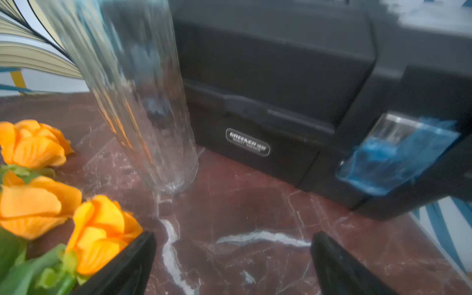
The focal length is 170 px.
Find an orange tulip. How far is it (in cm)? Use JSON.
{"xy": [35, 145], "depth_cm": 21.3}
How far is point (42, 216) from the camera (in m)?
0.171
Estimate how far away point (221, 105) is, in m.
0.181
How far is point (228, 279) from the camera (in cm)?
16.7
